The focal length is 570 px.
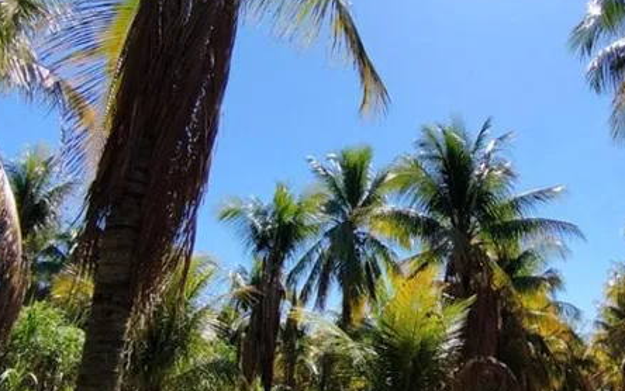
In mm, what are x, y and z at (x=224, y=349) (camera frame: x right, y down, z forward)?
(-2540, 4705, 18231)

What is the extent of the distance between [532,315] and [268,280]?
11617mm

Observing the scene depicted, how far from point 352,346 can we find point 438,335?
141cm

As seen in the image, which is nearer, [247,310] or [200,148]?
[200,148]

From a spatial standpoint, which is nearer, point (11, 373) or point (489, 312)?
point (489, 312)

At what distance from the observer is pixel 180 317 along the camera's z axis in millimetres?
14834

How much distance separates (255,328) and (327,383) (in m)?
4.18

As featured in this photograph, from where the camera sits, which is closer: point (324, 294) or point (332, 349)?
point (332, 349)

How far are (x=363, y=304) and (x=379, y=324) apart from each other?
9.66 metres

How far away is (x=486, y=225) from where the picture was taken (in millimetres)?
15829

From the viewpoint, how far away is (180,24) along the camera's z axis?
372 cm

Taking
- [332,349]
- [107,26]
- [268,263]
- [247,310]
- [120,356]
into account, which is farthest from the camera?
[247,310]

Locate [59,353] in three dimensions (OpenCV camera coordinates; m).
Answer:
(-7.93, 5.12, 20.28)

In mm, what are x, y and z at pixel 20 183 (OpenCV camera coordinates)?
(-9026, -375, 20151)

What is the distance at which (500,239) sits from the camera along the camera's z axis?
631 inches

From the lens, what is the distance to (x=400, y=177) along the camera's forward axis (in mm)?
16176

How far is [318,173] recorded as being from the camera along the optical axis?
2079 cm

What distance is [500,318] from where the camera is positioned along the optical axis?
771 inches

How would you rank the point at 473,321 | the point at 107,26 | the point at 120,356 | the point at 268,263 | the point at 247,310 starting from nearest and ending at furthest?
1. the point at 120,356
2. the point at 107,26
3. the point at 473,321
4. the point at 268,263
5. the point at 247,310

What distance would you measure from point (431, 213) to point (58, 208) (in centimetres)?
1218

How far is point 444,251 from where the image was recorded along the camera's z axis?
15.3 meters

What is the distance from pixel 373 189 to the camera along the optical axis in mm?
19848

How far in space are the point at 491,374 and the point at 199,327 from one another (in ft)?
24.6
